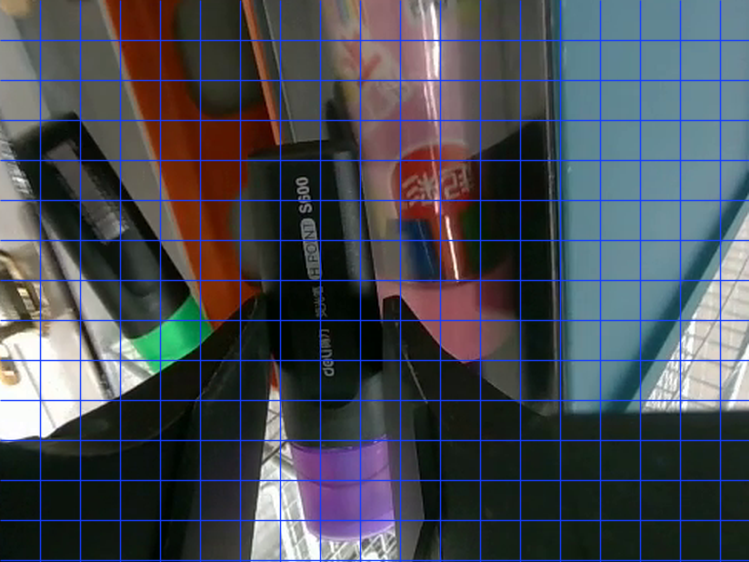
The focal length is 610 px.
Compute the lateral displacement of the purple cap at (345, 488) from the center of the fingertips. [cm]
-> right 0.4 centimeters
